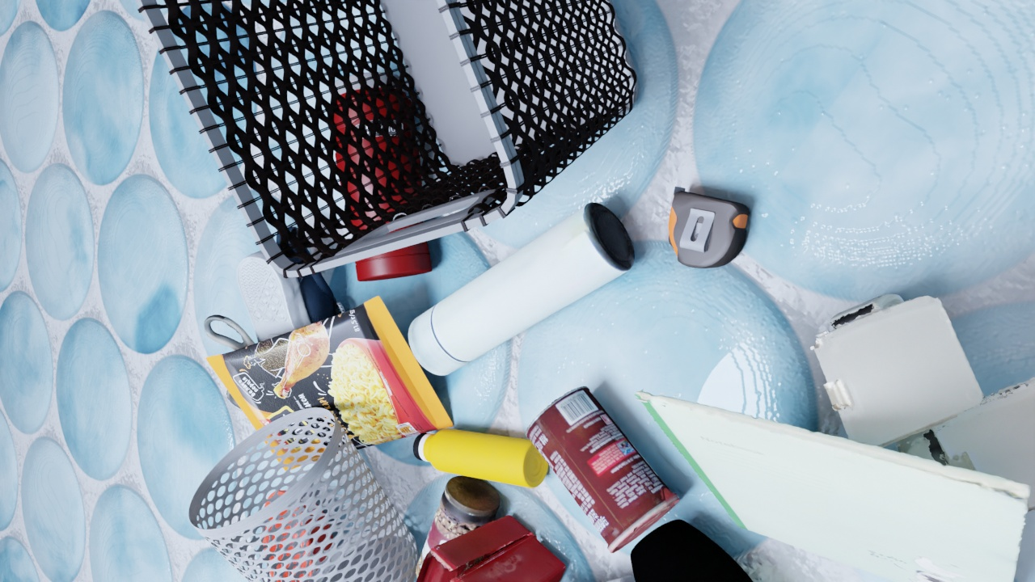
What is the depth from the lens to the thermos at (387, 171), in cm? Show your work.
Edge pixels: (369, 87), (390, 278)
Real size across the line of sight ≈ 19.9 cm
Size in pixels = √((390 - 369)² + (278 - 87)²) = 192 px
Focal length ≈ 740 px
Depth = focal length · real size / size in pixels = 740 · 19.9 / 192 = 76.7 cm
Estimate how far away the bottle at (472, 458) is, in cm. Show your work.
Edge pixels: (413, 443), (548, 466)
Real size across the line of sight ≈ 13.3 cm
Size in pixels = √((548 - 413)² + (466 - 443)²) = 137 px
Depth = focal length · real size / size in pixels = 740 · 13.3 / 137 = 71.8 cm
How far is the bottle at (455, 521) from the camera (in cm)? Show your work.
Edge pixels: (460, 476), (420, 581)
Real size across the line of sight ≈ 11.2 cm
Size in pixels = √((460 - 420)² + (581 - 476)²) = 112 px
Depth = focal length · real size / size in pixels = 740 · 11.2 / 112 = 74.0 cm
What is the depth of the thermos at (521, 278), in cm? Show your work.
Edge pixels: (417, 359), (625, 227)
Real size across the line of sight ≈ 22.3 cm
Size in pixels = √((625 - 417)² + (359 - 227)²) = 246 px
Depth = focal length · real size / size in pixels = 740 · 22.3 / 246 = 67.1 cm
